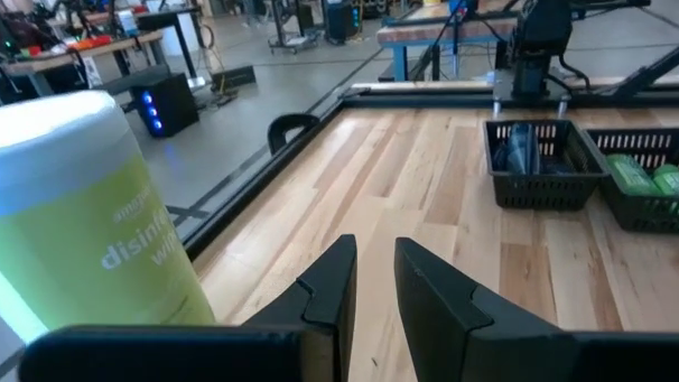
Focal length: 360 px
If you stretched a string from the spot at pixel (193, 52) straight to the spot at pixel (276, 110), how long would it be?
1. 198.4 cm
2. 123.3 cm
1.
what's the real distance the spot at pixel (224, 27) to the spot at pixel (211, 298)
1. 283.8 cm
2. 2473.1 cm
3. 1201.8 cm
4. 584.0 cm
4.
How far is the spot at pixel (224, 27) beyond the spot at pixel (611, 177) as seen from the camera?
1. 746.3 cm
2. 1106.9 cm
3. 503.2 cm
3.
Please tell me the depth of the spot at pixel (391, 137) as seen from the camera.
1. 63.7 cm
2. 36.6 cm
1.
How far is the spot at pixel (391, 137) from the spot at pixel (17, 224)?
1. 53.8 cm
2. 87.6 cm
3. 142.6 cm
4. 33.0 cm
1.
